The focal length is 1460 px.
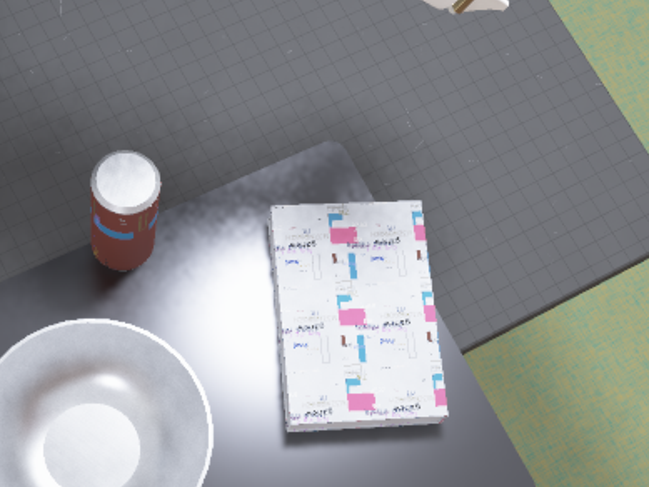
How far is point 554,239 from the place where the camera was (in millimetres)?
1298

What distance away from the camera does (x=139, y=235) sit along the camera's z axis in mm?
1155

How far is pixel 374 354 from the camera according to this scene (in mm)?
1202

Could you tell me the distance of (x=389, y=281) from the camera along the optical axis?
122.8 cm

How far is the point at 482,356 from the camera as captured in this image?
1987mm

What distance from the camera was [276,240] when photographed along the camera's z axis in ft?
4.021

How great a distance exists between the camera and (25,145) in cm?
125.4

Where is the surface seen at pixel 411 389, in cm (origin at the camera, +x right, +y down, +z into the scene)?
(7.1, 12.0, 119.6)

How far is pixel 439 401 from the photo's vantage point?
1196mm

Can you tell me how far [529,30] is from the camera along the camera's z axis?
54.01 inches
